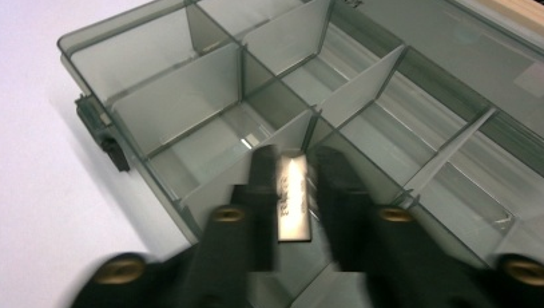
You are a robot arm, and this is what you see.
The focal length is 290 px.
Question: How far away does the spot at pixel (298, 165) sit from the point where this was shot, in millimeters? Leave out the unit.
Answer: 95

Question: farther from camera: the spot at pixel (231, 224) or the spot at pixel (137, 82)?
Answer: spot at pixel (137, 82)

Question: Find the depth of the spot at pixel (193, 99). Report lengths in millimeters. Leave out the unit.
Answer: 136

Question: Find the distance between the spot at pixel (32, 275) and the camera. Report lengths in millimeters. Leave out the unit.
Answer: 115

